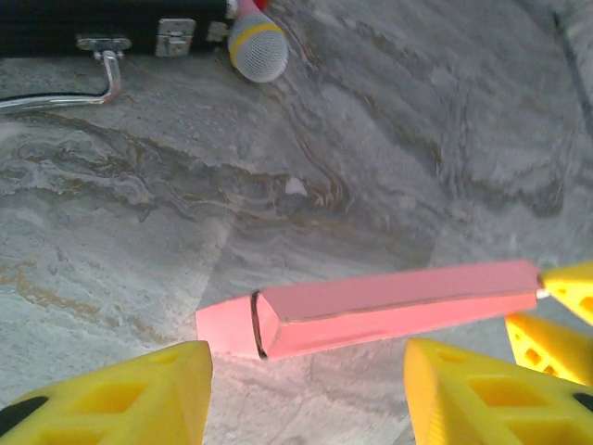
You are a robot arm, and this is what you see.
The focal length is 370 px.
range to the paper box at pixel <389, 307> - 16.7 cm.
gripper opening for the paper box at pixel <389, 307> - 2.9 cm.
physical length of the paper box at pixel <389, 307> - 23.1 cm.
nearer to lens (the microphone at pixel <258, 52> / the black case at pixel <94, 14>) - The black case.
d(the black case at pixel <94, 14>, the microphone at pixel <258, 52>) - 12.2 cm.
